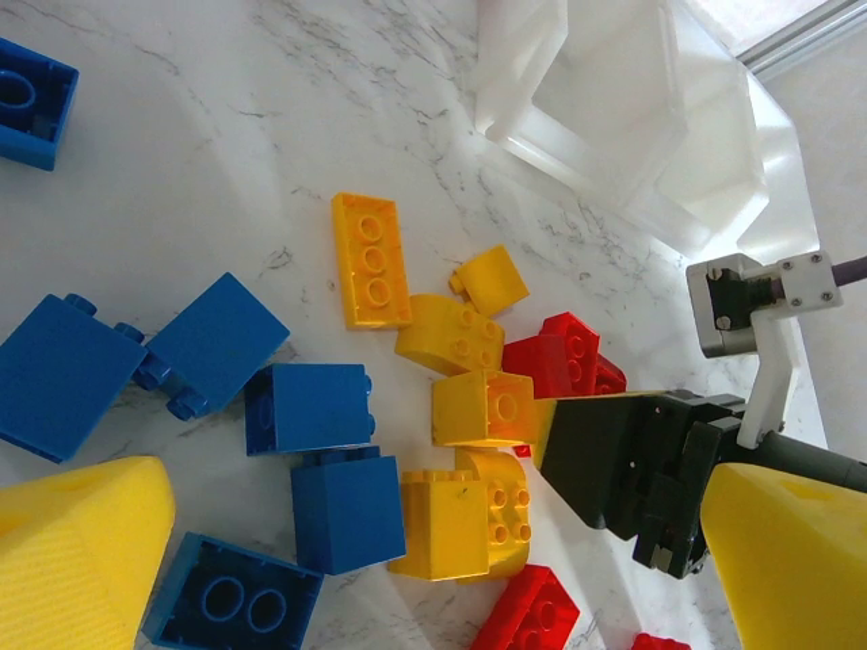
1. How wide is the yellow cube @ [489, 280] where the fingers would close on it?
approx. 3 centimetres
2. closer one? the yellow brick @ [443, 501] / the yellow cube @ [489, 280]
the yellow brick
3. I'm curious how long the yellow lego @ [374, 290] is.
approx. 7 centimetres
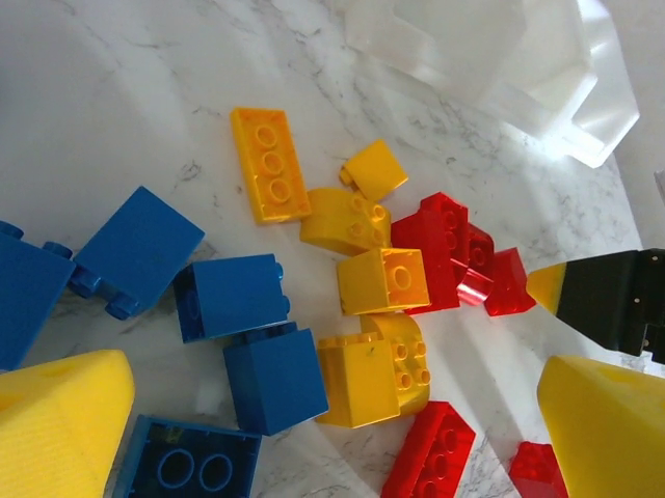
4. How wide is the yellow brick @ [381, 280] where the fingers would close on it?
approx. 3 centimetres
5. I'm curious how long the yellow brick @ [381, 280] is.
approx. 5 centimetres
